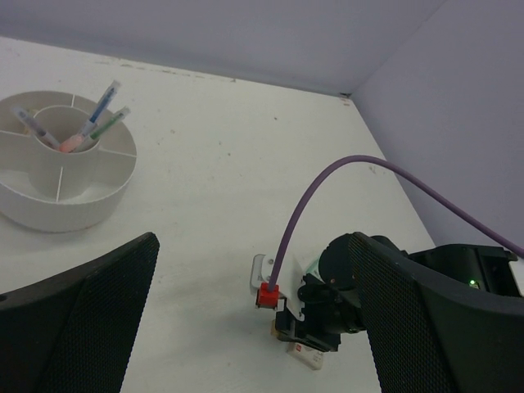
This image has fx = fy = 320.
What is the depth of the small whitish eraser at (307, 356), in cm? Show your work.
Actual size ≈ 5.7 cm
Edge pixels: (287, 349), (322, 362)
Apparent size = √((322 - 287)² + (362 - 349)²) = 37 px
Distance from the camera = focal length × actual size / apparent size = 320 × 5.7 / 37 = 49.3 cm
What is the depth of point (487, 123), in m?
0.756
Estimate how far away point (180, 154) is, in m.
0.535
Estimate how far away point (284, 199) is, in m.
0.614
